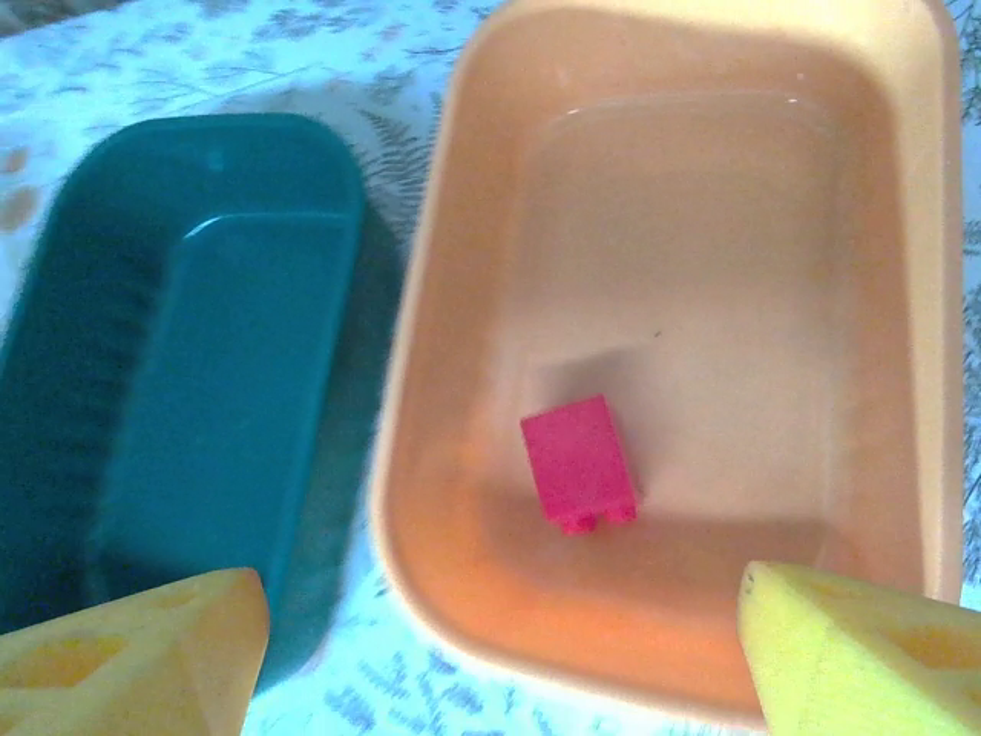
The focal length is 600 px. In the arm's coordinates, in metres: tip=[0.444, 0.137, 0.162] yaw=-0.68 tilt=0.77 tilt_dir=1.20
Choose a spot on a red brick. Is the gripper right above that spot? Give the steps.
Red brick: pixel (580, 465)
Where the gripper would land: (606, 563)
Offset right in the picture ≈ -0.004 m
Offset up in the picture ≈ 0.033 m
Picture right, in the arm's axes = (cos(yaw), sin(yaw)) = (cos(-0.68), sin(-0.68)) = (0.778, -0.629)
Picture up, in the arm's axes = (-sin(yaw), cos(yaw)) = (0.629, 0.778)
Move = offset right × picture right + offset up × picture up = -0.004 × (0.778, -0.629) + 0.033 × (0.629, 0.778) = (0.018, 0.028) m
Goal = tip + move = (0.444, 0.137) + (0.018, 0.028) = (0.462, 0.165) m
Distance to move = √(0.018² + 0.028²) = 0.033 m
Lined up (within 0.02 m)? 0.033 ≥ 0.02, so no
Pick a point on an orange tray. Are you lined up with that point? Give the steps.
Orange tray: pixel (443, 305)
Where the gripper would land: (606, 563)
Offset right in the picture ≈ -0.048 m
Offset up in the picture ≈ 0.093 m
Picture right, in the arm's axes = (cos(yaw), sin(yaw)) = (cos(-0.68), sin(-0.68)) = (0.778, -0.629)
Picture up, in the arm's axes = (-sin(yaw), cos(yaw)) = (0.629, 0.778)
Move = offset right × picture right + offset up × picture up = -0.048 × (0.778, -0.629) + 0.093 × (0.629, 0.778) = (0.021, 0.103) m
Goal = tip + move = (0.444, 0.137) + (0.021, 0.103) = (0.465, 0.240) m
Distance to move = √(0.021² + 0.103²) = 0.105 m
Lined up (within 0.02 m)? 0.105 ≥ 0.02, so no
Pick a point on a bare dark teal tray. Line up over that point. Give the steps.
Bare dark teal tray: pixel (201, 351)
Where the gripper would land: (606, 563)
Offset right in the picture ≈ -0.198 m
Offset up in the picture ≈ 0.103 m
Picture right, in the arm's axes = (cos(yaw), sin(yaw)) = (cos(-0.68), sin(-0.68)) = (0.778, -0.629)
Picture up, in the arm's axes = (-sin(yaw), cos(yaw)) = (0.629, 0.778)
Move = offset right × picture right + offset up × picture up = -0.198 × (0.778, -0.629) + 0.103 × (0.629, 0.778) = (-0.089, 0.205) m
Goal = tip + move = (0.444, 0.137) + (-0.089, 0.205) = (0.355, 0.342) m
Distance to move = √((-0.089)² + 0.205²) = 0.223 m
Already lined up (within 0.02 m)? 0.223 ≥ 0.02, so no
